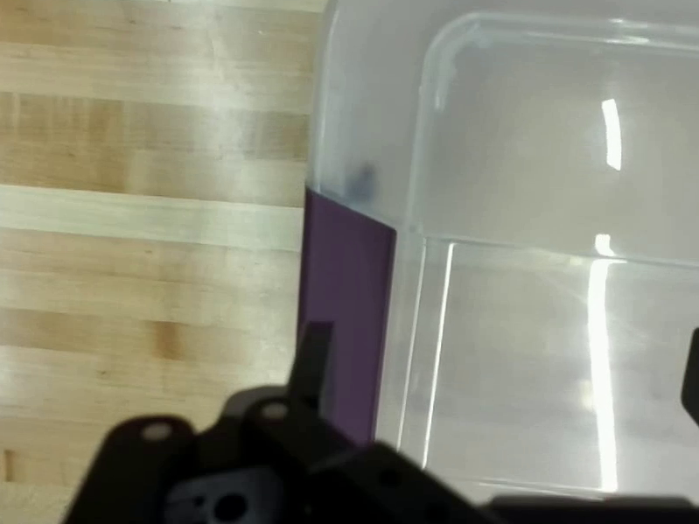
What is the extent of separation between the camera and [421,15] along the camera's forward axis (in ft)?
0.619

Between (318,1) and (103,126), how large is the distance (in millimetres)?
139

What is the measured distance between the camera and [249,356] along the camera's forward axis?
0.409 meters

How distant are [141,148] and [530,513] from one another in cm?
33.3

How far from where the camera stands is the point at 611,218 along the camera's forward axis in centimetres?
19.9

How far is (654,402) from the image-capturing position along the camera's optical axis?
382 millimetres

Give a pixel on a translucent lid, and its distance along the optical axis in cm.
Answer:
[676,164], 19.2 cm

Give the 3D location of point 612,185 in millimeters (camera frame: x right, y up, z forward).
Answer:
(83, 24, 196)

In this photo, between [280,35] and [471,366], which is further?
[471,366]

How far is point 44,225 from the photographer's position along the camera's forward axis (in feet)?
1.299

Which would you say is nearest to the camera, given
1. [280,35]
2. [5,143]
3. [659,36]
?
[659,36]

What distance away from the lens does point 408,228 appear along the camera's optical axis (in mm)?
205

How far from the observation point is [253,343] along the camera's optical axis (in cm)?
40.6

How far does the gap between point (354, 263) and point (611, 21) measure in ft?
0.345

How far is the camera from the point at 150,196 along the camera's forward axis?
0.382 m

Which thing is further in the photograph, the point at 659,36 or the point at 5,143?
the point at 5,143

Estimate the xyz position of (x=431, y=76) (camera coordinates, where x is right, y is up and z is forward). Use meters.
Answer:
(0.025, 0.056, 0.193)

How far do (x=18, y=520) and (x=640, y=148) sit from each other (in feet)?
1.570
